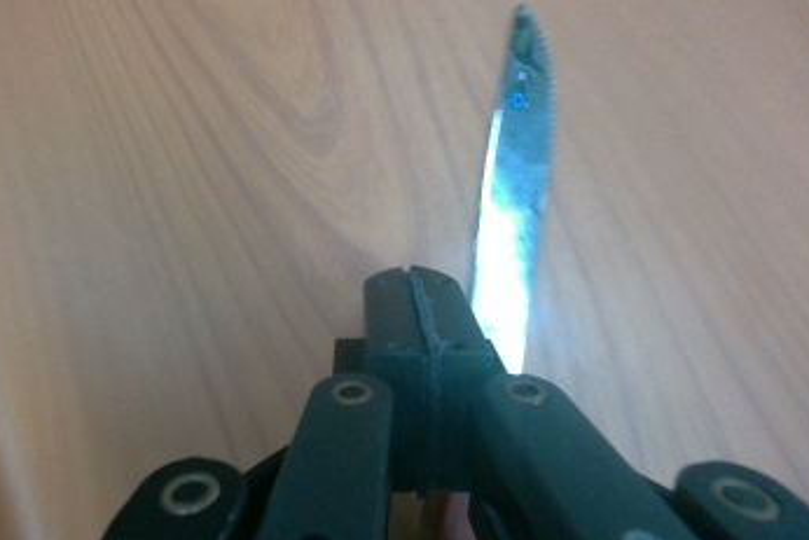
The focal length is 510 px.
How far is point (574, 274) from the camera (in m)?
0.126
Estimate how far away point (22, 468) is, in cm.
13.4
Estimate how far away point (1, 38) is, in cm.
15.7
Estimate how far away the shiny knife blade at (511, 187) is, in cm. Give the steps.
Physical size: about 1.7 cm
Opposite edges: (482, 183), (546, 192)
Apparent size = sqrt((546 - 482)^2 + (192 - 183)^2) = 65 px
Distance from the camera = focal length * physical size / apparent size = 510 * 1.7 / 65 = 13.3 cm
